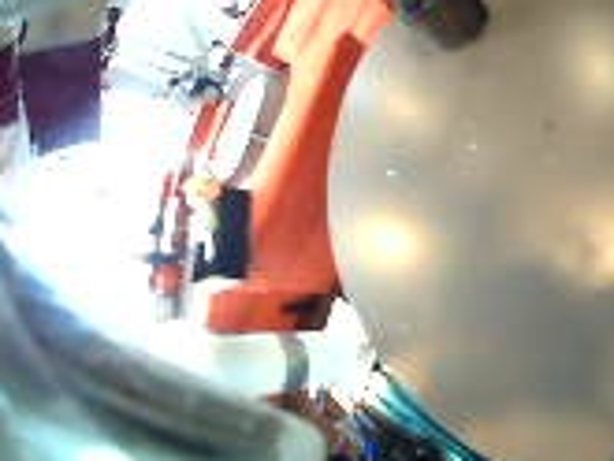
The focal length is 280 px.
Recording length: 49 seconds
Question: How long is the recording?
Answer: 49 seconds

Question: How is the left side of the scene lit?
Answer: Very brightly, almost washed out

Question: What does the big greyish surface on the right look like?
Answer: Smooth, with soft glowing highlights

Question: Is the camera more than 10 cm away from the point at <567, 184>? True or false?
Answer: True.

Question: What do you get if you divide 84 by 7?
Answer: Dividing 84 by 7 gives 12.

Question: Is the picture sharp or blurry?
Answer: The picture is blurry.

